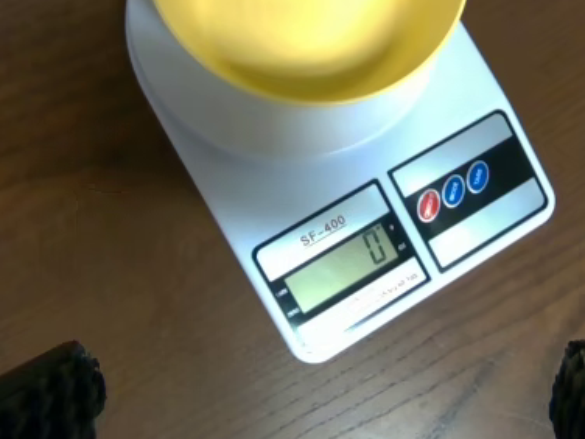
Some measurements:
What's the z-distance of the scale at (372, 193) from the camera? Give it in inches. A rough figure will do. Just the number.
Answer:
9
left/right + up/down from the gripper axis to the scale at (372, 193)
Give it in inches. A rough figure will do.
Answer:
1 to the right, then 1 down
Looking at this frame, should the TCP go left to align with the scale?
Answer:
No
